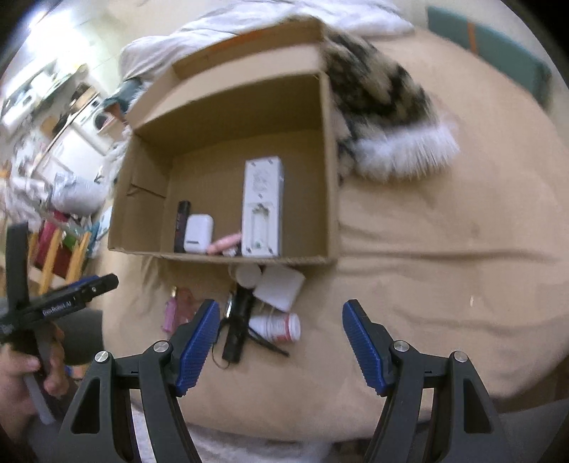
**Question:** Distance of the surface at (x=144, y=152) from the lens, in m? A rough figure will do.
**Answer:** ~0.27 m

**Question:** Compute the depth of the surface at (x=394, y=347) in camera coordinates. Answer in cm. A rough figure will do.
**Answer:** ~7 cm

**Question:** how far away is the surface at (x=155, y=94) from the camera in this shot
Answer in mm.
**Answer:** ~262 mm

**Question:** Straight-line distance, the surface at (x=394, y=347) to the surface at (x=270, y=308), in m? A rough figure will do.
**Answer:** ~0.17 m

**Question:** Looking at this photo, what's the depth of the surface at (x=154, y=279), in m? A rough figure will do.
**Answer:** ~0.29 m

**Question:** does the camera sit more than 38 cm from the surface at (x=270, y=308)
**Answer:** No

